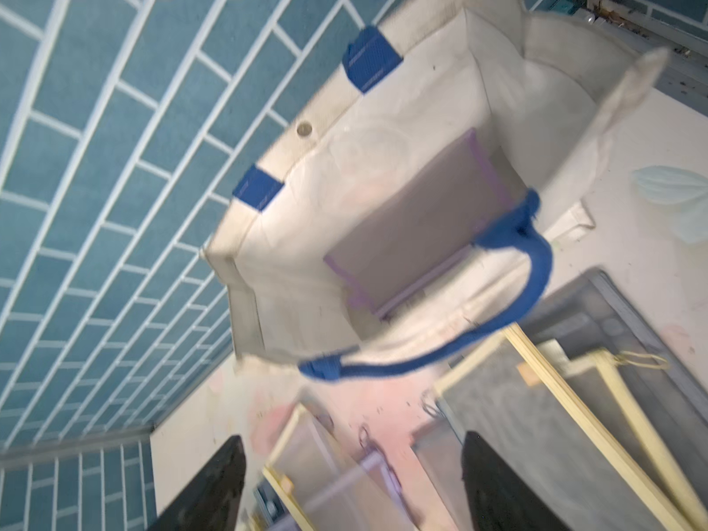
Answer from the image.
Tell me the distance from the viewpoint to the spot at (600, 492).
Answer:
0.273 m
Tell me how far into the scene the spot at (603, 266) sits, measured from the camera.
Answer:
0.319 m
Camera distance of the spot at (65, 87)?
Answer:
0.246 m
Who's farther from the camera here, the spot at (486, 112) or the spot at (73, 60)?
Answer:
the spot at (486, 112)
depth of the spot at (582, 318)
Answer:
0.318 m
Give the depth of the spot at (292, 186) relative to the camera.
Answer:
0.310 m
